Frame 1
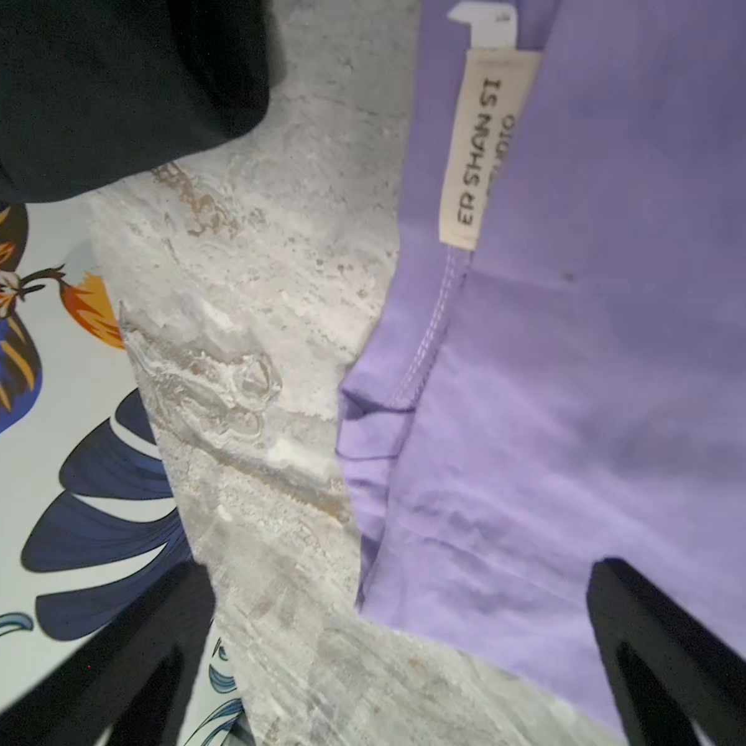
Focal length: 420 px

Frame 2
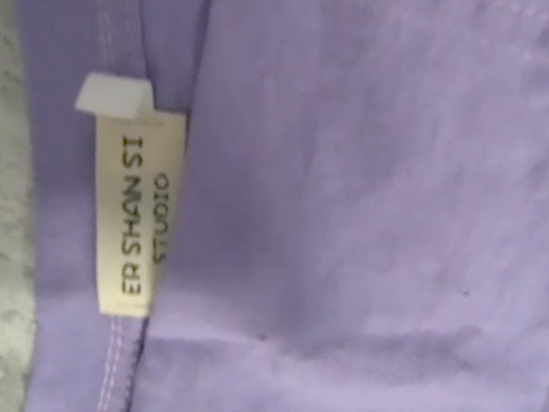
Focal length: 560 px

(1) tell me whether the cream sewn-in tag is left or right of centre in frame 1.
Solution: right
